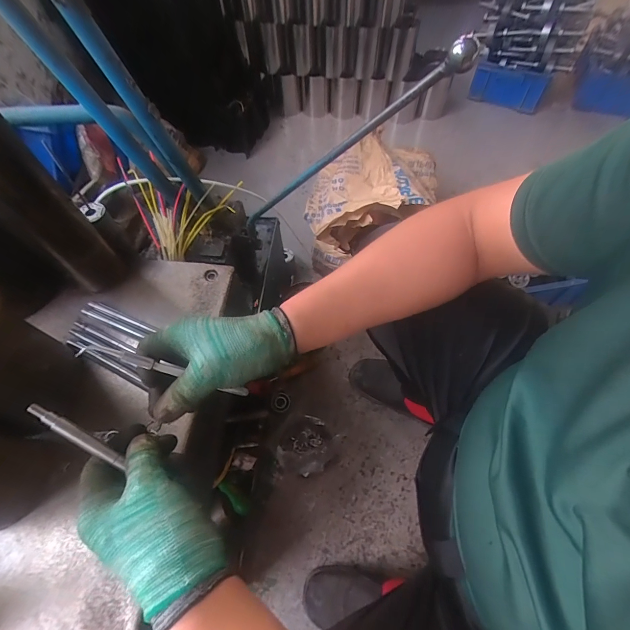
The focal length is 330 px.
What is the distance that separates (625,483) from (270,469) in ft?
2.191

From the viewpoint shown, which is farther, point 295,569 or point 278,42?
point 278,42

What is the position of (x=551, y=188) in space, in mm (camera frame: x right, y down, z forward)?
(193, -103, 272)

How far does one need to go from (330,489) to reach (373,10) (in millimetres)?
1505

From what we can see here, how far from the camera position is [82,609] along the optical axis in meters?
0.304

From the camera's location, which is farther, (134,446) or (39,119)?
(39,119)

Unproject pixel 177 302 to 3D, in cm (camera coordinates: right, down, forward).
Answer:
(-19.1, -1.7, 46.3)

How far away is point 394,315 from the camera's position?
0.367 m

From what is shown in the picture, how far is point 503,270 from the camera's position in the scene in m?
0.343

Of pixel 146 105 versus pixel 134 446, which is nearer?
pixel 134 446

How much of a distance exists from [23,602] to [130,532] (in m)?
0.191

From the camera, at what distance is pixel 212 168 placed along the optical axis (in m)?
1.300

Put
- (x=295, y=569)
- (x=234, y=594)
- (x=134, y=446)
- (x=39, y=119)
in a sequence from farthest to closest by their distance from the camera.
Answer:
(x=295, y=569)
(x=39, y=119)
(x=134, y=446)
(x=234, y=594)

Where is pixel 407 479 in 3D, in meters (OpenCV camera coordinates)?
(0.204, 0.364, 0.739)

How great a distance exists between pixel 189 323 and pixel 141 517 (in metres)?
0.155

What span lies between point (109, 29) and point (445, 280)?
4.390 ft

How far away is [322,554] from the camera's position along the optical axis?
676 mm

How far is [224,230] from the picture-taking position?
0.644 metres

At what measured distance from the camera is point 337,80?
1.302m

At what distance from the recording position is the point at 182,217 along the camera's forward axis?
2.000 ft

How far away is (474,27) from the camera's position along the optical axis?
129.8cm

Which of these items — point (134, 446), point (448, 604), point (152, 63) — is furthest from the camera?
point (152, 63)

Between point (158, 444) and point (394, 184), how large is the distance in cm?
80.9
